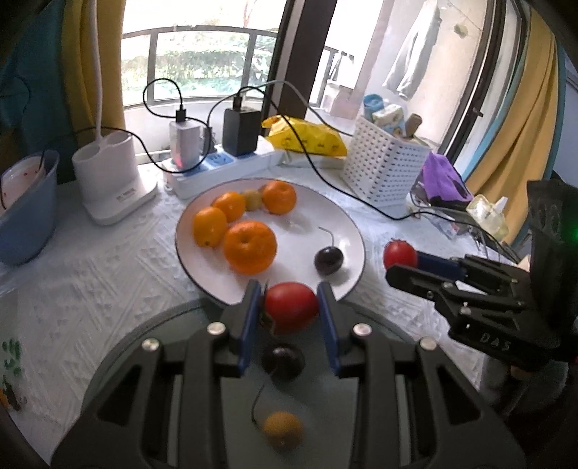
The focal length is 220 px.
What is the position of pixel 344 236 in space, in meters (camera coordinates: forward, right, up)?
(0.229, 0.060, -0.003)

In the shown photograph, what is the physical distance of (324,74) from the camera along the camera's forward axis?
1689 mm

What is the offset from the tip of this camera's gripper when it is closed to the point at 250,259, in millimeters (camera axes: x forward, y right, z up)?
(37, -28, 14)

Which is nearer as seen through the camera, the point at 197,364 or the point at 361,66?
the point at 197,364

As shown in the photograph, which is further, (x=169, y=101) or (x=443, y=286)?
(x=169, y=101)

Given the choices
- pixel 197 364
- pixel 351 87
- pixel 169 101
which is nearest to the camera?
pixel 197 364

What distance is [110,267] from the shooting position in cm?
16.1

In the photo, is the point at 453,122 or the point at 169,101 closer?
the point at 453,122

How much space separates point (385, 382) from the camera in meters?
0.051

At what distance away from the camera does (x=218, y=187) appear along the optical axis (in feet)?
0.765

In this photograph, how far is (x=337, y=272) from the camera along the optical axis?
19.8 centimetres

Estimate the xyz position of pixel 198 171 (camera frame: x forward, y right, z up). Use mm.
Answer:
(254, -110, 78)

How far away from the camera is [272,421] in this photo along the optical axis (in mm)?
96

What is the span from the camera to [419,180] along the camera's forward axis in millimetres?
371

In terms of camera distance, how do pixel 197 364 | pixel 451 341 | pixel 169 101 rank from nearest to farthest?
pixel 197 364, pixel 451 341, pixel 169 101

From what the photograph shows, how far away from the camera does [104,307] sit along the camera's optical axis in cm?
13.3

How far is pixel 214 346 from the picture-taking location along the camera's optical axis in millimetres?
71

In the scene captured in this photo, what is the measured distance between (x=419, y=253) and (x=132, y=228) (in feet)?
0.934

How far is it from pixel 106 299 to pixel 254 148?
270mm

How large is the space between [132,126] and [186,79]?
56.4cm

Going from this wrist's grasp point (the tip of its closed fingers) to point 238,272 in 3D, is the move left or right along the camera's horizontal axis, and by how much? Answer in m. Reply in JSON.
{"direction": "left", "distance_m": 0.043}

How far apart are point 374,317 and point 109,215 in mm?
300

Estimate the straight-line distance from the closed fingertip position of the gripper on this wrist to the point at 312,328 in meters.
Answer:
0.062

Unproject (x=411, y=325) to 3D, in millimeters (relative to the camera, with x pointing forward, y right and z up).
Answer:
(186, 126, -94)

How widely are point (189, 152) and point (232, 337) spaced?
0.239 m

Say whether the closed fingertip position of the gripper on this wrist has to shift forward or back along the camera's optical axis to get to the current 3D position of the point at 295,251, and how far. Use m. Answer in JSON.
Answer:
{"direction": "forward", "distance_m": 0.090}

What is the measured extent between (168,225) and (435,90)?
60.57 inches
